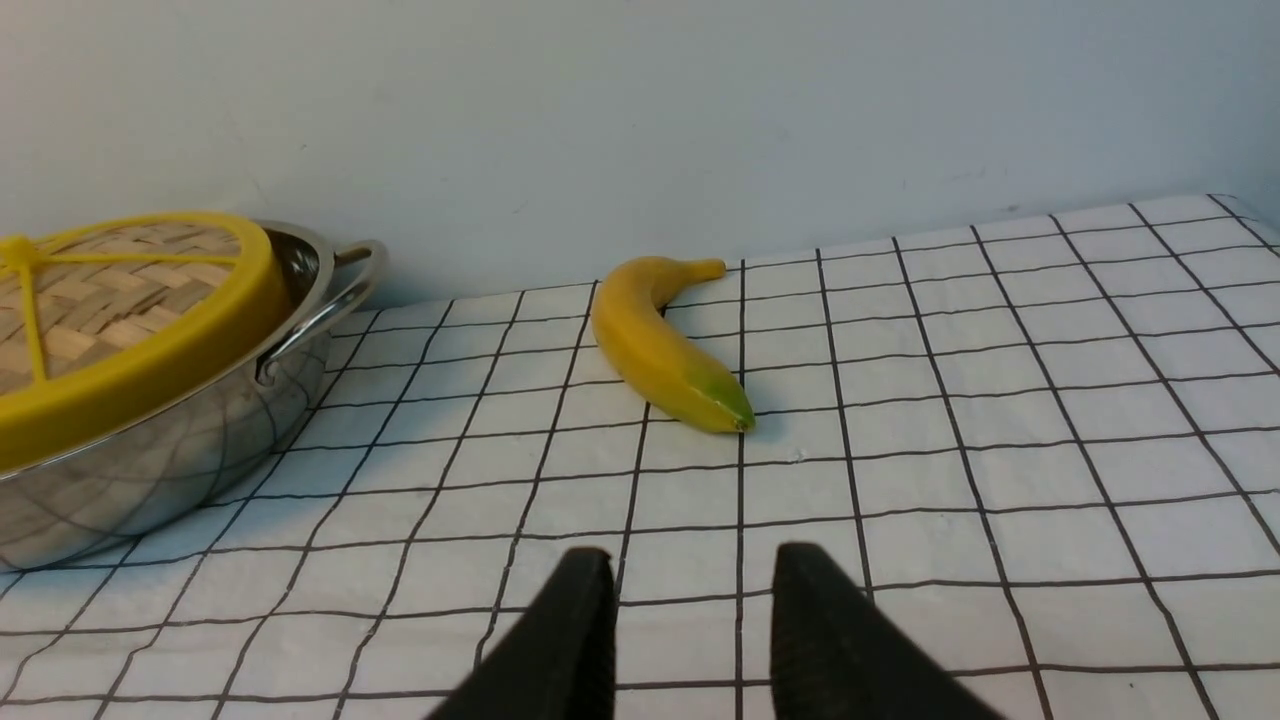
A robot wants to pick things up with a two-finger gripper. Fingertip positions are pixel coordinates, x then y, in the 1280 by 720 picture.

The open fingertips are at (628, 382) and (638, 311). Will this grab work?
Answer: No

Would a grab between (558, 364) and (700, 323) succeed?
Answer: Yes

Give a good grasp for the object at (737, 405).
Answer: [[574, 380], [694, 322]]

